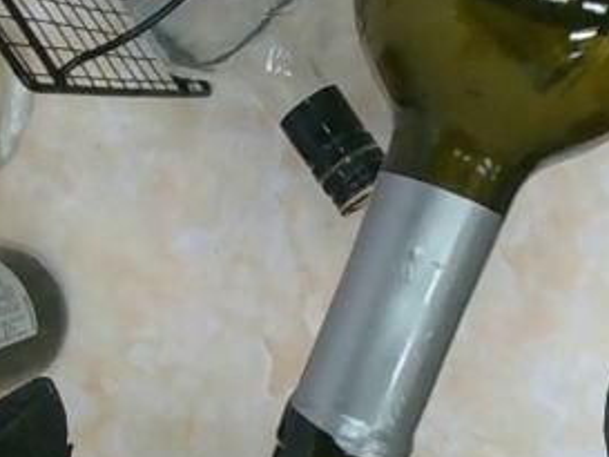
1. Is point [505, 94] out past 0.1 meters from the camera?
Yes
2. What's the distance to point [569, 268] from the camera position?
Around 0.428 meters
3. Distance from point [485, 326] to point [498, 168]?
Around 0.260 meters
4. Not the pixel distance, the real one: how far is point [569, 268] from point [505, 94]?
Around 0.261 meters
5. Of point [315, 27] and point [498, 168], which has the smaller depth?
Point [498, 168]
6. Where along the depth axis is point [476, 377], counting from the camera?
Around 0.445 meters
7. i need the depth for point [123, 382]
Around 0.500 meters
